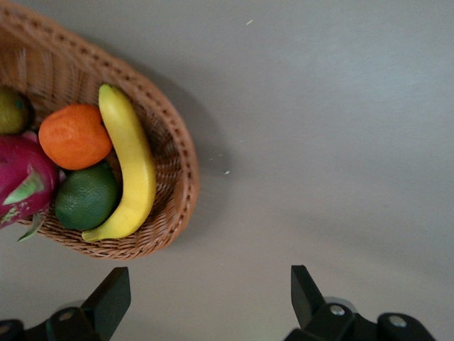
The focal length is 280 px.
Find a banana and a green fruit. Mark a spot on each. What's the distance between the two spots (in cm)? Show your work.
Banana: at (122, 123), depth: about 29.1 cm
Green fruit: at (86, 199), depth: about 31.3 cm
Gap across the image: about 9.6 cm
Depth gap = 31.3 - 29.1 = 2.2 cm
Total distance = sqrt(gap across the image^2 + depth gap^2) = sqrt(9.6^2 + 2.2^2) = 9.8 cm
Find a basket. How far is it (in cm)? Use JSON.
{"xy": [57, 69], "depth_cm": 30.4}
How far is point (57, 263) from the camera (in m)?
0.446
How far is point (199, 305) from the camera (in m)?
0.448
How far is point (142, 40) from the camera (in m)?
0.316
